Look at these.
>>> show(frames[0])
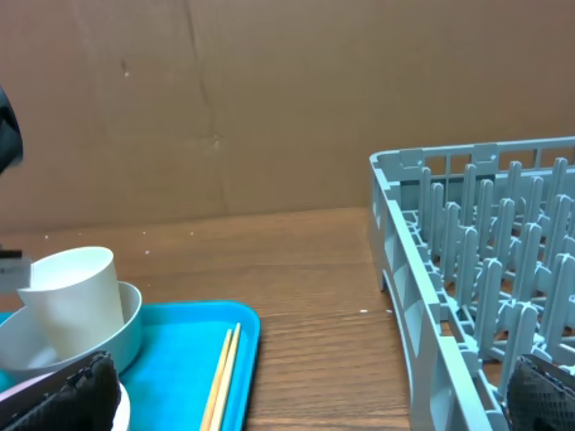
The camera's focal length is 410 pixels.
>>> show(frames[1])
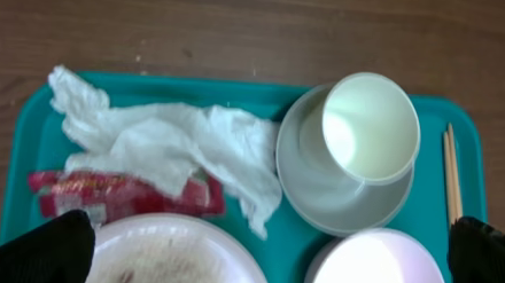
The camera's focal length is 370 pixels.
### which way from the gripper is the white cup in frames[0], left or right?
left

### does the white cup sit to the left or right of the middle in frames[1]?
right

